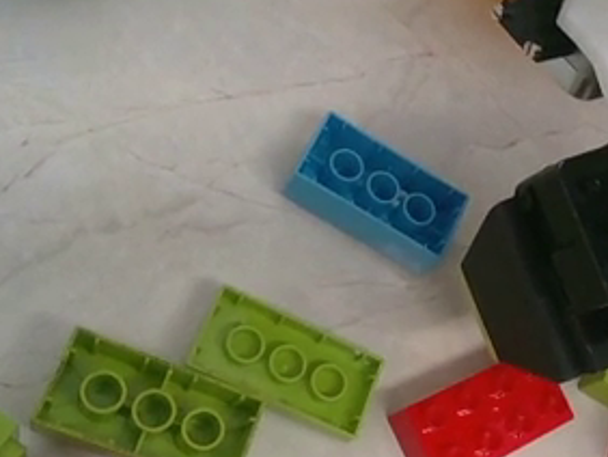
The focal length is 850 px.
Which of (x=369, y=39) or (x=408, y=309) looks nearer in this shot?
(x=408, y=309)

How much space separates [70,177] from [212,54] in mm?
77

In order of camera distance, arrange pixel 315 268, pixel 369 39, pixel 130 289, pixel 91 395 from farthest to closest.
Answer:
pixel 369 39, pixel 315 268, pixel 130 289, pixel 91 395

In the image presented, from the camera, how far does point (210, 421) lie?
0.906 ft

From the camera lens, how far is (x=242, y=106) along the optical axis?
0.34 m

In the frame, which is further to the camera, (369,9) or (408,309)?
(369,9)

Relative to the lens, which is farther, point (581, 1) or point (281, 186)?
point (281, 186)

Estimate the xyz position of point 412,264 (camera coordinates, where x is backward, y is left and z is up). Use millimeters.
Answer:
(-325, -42, -14)

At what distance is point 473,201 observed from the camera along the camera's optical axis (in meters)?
0.35

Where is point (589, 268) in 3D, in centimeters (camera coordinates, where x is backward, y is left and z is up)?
(-22.8, -8.0, -1.1)

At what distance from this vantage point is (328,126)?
1.068 ft

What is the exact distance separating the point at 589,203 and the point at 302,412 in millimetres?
121

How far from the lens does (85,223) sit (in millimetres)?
306

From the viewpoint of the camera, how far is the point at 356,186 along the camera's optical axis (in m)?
0.33

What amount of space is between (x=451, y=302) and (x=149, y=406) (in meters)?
0.13

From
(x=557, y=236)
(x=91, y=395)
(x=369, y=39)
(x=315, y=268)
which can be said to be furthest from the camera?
(x=369, y=39)

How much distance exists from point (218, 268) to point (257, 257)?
0.050 ft

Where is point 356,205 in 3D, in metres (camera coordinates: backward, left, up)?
(-0.324, -0.021, 0.008)

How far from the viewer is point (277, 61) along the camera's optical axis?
353 millimetres

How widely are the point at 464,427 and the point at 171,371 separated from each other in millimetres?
104

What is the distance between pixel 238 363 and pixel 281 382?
0.64 inches

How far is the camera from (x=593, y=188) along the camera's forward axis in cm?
23.2

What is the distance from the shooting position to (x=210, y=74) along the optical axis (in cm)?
34.2
